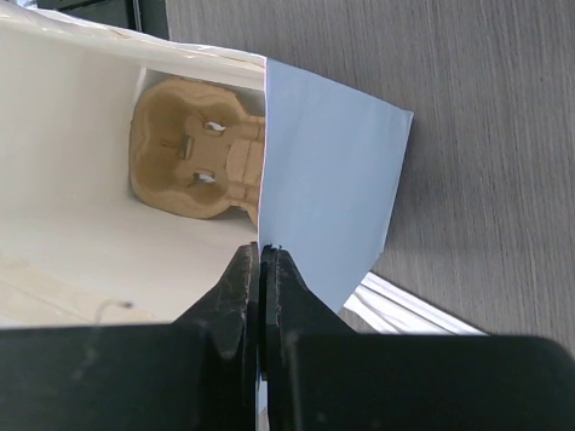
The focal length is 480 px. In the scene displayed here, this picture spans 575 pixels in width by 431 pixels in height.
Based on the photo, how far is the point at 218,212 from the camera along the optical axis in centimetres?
36.4

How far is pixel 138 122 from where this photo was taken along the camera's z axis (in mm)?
369

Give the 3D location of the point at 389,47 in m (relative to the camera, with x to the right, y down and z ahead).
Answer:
(0.079, -0.131, 0.369)

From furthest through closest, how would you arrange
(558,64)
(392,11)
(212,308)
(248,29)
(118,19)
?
(118,19) > (248,29) > (392,11) > (558,64) > (212,308)

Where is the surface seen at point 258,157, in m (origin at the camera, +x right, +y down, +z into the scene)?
(-0.022, -0.043, 0.356)

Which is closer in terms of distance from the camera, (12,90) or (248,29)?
(12,90)

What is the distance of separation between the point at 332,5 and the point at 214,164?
159mm

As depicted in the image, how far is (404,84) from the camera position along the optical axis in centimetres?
36.8

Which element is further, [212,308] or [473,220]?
[473,220]

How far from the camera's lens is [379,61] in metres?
0.372

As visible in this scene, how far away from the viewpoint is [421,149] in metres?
0.371

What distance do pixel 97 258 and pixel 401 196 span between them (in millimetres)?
230

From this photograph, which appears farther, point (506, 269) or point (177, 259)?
point (506, 269)

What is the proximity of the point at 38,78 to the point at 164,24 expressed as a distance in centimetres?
15.8

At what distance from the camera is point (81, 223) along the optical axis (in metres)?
0.325

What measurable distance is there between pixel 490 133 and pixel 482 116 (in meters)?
0.014

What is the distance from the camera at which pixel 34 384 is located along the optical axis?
0.032m

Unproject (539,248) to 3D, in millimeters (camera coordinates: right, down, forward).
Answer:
(187, 24, 355)

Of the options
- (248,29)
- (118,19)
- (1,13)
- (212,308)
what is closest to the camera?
(212,308)

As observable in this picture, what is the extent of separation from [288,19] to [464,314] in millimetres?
277

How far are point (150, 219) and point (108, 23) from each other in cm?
21.1

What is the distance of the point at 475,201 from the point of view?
36.4cm

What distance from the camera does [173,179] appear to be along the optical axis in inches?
14.92
